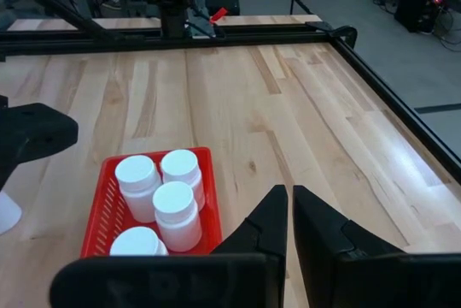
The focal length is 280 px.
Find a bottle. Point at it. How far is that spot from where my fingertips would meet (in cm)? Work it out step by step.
Where the fingertips would meet: pixel (296, 198), depth ≈ 10.9 cm
Bottle: pixel (174, 202), depth ≈ 24.7 cm
Ahead = object depth - fingertip depth = 24.7 - 10.9 = 13.8 cm
Right of the fingertips ≈ -9.5 cm
Down from the fingertips ≈ 2.7 cm
Total distance = √(ahead² + right² + down²) = √(13.8² + (-9.5)² + 2.7²) = 17.0 cm
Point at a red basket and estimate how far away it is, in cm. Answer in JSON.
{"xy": [110, 218], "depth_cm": 27.6}
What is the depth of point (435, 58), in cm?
269.1
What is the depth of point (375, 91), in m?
0.545
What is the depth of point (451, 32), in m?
3.121
